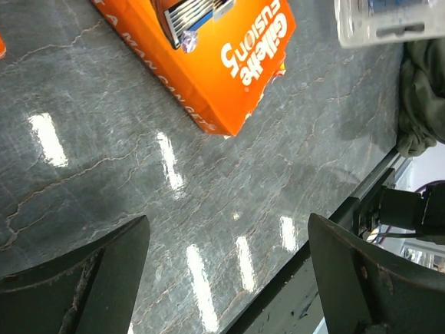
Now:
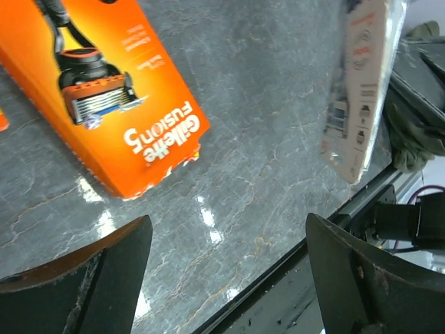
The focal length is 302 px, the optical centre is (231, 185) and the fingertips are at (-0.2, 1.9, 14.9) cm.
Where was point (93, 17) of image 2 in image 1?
out of view
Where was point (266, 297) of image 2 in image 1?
[285, 288]
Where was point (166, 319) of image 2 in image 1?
[193, 326]
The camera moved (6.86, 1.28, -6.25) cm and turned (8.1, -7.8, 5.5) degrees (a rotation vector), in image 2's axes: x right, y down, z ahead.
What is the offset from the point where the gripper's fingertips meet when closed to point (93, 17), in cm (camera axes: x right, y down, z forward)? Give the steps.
In image 1: out of view, so can't triangulate
Depth by eye ≈ 19.8 cm
Right of the camera ≈ -9.2 cm
Down from the camera ≈ -11.2 cm
From the fingertips = (right, down, depth) − fingertips = (-9.2, -11.2, 19.8) − (-0.2, 1.9, 14.9) = (-9.0, -13.1, 4.9) cm
Between the fingers? no
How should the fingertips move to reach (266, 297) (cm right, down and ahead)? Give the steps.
In image 1: (285, 288)
Lens distortion: small
With the camera's turn undone = (285, 288) rotated by (-8.1, 7.8, -5.5) degrees = (347, 335)
Disparity in x = 347 − 266 = 81 px
Pixels from centre = 347 − 231 = 116 px
Depth = (focal length × move right − pixels from centre × move ahead) ÷ disparity = (302 × 6.86 − 116 × (-6.25)) ÷ 81 = (2071.72 − (-725)) ÷ 81 = 2796.72 ÷ 81 = 34.5 cm
Right of the camera = (x − centre x) × depth ÷ focal length = (266 − 231) × 34.5 ÷ 302 = 4.0 cm
Down from the camera = (y − centre y) × depth ÷ focal length = (297 − 185) × 34.5 ÷ 302 = 12.8 cm
From the fingertips = (right, down, depth) − fingertips = (4.0, 12.8, 34.5) − (-0.2, 1.9, 14.9) = (4.2, 10.9, 19.6) cm
Between the fingers? no
